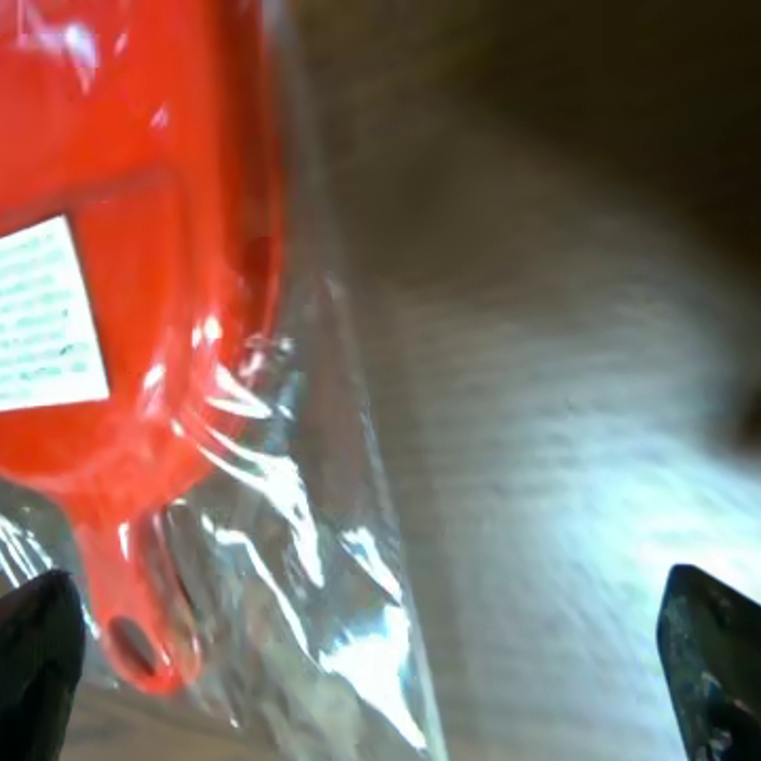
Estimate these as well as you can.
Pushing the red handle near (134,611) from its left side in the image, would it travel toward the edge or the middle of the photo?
the middle

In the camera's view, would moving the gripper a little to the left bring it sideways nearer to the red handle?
yes

